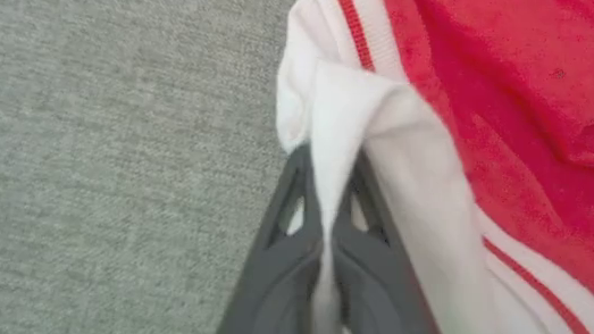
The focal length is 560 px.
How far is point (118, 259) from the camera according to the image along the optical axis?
12.8 cm

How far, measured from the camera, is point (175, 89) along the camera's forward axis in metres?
0.137

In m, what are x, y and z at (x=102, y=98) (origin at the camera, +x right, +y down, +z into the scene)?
(-0.045, -0.016, 0.134)

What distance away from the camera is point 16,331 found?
0.402 ft

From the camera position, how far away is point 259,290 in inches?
2.96

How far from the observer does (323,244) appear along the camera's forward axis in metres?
0.081

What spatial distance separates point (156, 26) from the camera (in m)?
0.140

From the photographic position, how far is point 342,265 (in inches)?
3.04

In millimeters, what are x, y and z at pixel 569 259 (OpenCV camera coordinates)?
(62, 21, 128)

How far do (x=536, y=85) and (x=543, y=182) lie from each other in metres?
0.025

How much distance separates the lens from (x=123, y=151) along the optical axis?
0.132 metres

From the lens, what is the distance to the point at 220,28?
5.65 inches

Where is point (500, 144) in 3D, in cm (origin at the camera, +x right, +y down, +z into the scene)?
(5.2, -0.5, 14.1)

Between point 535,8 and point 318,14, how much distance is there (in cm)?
6.4

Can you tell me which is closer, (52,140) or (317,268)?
(317,268)

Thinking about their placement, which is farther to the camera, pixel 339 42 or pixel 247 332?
pixel 339 42

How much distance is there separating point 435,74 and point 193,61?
5.9cm

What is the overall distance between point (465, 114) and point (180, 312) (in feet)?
0.266

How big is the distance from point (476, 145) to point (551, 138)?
22mm

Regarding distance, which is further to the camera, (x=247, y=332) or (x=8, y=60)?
(x=8, y=60)

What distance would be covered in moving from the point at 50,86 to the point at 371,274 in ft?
0.308
